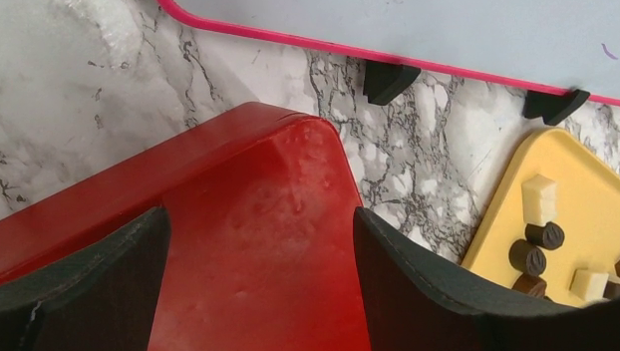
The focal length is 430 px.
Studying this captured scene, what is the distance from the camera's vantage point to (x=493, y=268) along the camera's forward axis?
14.03 inches

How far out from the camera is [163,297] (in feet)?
0.515

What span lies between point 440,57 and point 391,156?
0.070m

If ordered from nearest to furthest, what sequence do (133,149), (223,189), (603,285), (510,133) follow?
(223,189) → (133,149) → (510,133) → (603,285)

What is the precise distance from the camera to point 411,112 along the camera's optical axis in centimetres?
27.9

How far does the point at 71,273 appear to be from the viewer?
85 mm

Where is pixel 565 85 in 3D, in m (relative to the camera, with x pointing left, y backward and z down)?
(-0.166, -0.289, -0.059)

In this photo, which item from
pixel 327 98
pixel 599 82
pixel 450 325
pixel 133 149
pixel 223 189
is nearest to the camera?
pixel 450 325

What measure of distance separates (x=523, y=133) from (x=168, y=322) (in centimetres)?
29.3

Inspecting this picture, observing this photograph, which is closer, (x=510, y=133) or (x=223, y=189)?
(x=223, y=189)

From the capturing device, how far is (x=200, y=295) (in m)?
0.164

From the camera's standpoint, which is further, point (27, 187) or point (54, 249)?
point (27, 187)

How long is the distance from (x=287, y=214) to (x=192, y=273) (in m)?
0.043

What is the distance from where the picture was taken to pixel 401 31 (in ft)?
0.692

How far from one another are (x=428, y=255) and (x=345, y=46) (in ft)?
0.453

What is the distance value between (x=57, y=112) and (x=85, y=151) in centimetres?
2.1

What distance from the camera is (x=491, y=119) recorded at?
31.7 cm

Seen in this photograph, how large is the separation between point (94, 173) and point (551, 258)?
1.234 feet

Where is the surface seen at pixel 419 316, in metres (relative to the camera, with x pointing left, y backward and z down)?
(-0.020, -0.084, 0.027)

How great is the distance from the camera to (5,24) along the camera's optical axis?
16.4cm

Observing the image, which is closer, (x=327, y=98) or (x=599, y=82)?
(x=327, y=98)

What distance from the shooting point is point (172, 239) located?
15.3 cm

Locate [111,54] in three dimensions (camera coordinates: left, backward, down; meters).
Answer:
(0.090, -0.186, -0.054)
